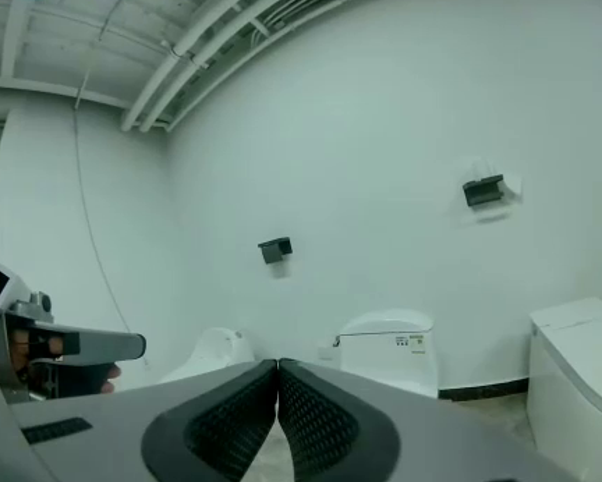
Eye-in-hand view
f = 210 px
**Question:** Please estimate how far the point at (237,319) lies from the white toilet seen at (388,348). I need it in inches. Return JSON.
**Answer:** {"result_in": 45.7}

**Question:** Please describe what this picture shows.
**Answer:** The picture shows a room with pale walls, several white toilets along the wall, dark holders mounted above them, exposed ceiling pipes, and gripper jaws in the foreground, with part of a hand holding a device at the left.

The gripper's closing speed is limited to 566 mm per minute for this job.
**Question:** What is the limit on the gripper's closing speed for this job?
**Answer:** 566 mm per minute.

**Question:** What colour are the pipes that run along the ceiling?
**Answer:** The pipes along the ceiling are white.

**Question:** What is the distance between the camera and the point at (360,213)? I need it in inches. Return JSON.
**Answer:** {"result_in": 43.1}

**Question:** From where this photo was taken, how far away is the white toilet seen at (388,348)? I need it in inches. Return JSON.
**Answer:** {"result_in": 28.9}

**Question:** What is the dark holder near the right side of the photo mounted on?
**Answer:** The pale wall.

